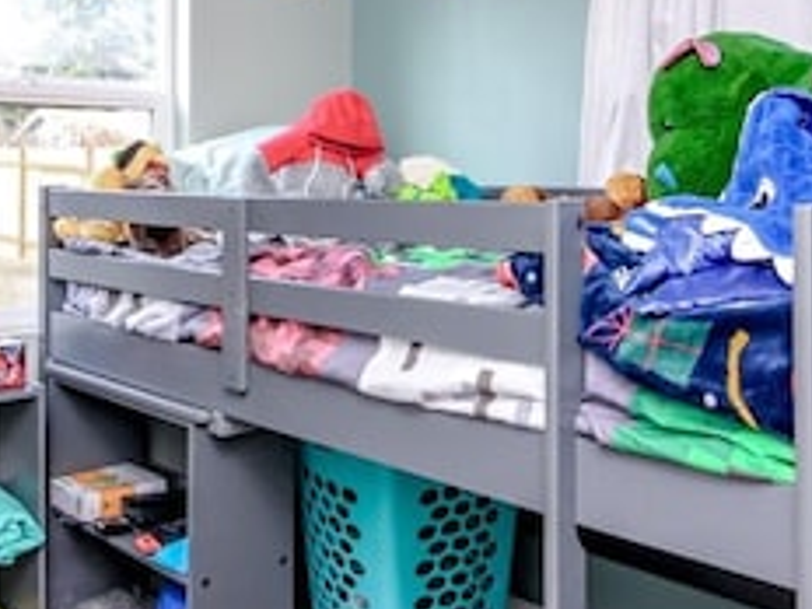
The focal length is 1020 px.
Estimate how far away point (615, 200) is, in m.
1.726
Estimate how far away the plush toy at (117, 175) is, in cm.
231.6
